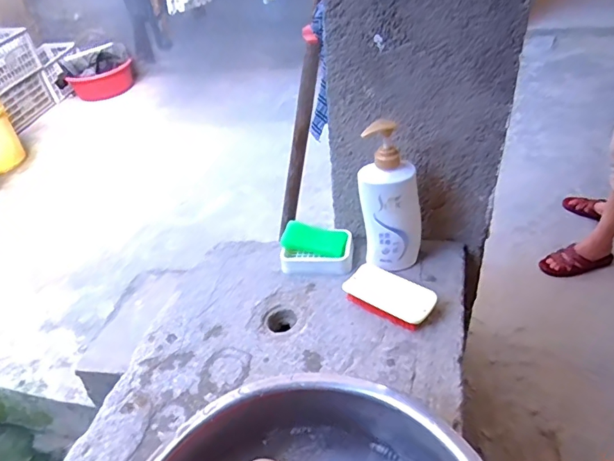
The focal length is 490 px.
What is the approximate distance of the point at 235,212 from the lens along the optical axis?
209.9cm

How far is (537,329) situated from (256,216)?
1.076m

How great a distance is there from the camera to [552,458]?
4.115 feet

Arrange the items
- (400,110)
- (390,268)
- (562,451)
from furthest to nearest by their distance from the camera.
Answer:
(562,451) > (390,268) > (400,110)

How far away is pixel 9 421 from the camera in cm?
165.4

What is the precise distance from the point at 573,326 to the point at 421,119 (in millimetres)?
1170

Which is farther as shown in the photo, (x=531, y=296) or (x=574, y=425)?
(x=531, y=296)

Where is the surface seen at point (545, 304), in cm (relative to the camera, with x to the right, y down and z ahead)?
(77.4, 24.0, 157.7)

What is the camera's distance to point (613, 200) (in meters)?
1.452

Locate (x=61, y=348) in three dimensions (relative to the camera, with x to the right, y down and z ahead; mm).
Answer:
(-845, 408, 1674)

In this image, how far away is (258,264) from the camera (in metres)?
0.838

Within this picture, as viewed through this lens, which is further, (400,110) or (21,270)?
(21,270)

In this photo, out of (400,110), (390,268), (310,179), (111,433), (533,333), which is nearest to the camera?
(111,433)

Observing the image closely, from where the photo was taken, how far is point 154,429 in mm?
634

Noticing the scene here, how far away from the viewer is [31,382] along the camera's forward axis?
156.4 centimetres

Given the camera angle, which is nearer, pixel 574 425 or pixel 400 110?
pixel 400 110

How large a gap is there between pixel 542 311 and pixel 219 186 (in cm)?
145.2

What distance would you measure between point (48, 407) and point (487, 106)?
1564 millimetres

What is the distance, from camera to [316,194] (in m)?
1.943

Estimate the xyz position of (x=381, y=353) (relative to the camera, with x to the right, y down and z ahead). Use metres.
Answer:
(0.103, 0.170, 0.673)

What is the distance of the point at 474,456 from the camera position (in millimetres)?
442

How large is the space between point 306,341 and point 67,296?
1.436m

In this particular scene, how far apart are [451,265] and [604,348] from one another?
1049 millimetres
